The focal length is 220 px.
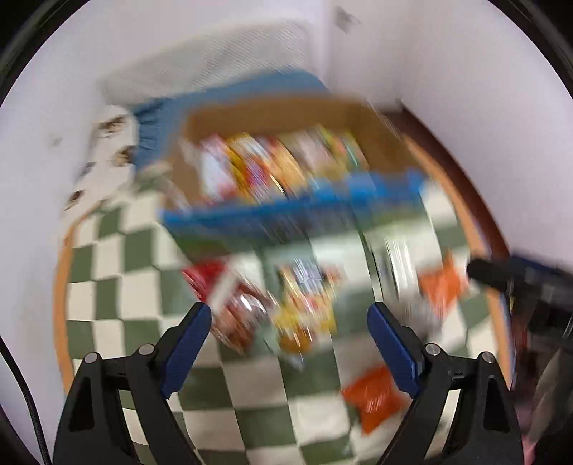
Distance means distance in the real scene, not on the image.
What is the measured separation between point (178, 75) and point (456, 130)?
2.161m

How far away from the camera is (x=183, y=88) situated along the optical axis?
112.2cm

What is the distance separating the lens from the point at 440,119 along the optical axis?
4.475ft

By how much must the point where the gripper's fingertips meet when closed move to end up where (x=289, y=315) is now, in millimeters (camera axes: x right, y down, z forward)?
(3, 60, 145)

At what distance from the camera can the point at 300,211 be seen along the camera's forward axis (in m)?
0.228

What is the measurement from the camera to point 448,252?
0.319m

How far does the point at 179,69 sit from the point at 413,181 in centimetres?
158.0

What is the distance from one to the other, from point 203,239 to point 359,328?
231 millimetres

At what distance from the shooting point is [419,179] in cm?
23.5

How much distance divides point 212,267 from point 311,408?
24.3 centimetres

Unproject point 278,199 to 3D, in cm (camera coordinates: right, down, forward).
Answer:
(-0.9, -4.1, 20.8)

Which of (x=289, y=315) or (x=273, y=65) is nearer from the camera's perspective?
(x=289, y=315)

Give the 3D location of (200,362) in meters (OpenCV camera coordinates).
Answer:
(-0.118, 0.163, 0.249)

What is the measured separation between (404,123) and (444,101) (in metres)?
0.520

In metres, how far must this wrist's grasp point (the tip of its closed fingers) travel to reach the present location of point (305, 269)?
0.170

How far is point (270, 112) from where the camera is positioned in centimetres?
34.9

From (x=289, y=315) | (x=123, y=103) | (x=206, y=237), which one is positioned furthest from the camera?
(x=123, y=103)

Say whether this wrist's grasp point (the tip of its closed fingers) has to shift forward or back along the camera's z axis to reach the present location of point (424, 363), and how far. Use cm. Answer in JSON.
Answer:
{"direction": "back", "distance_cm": 6.9}

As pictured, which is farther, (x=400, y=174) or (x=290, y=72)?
(x=290, y=72)

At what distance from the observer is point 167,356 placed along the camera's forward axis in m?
0.068

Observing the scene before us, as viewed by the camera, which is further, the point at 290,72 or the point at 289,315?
the point at 290,72

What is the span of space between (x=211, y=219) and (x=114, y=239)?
248 mm

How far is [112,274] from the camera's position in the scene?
10.97 inches

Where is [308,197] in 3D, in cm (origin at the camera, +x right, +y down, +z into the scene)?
(2.1, -4.4, 21.2)

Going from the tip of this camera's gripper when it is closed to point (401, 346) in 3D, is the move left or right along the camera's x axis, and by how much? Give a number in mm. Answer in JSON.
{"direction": "right", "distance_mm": 45}

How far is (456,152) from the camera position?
1.360 m

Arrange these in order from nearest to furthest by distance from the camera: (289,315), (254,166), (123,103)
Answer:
(289,315) → (254,166) → (123,103)
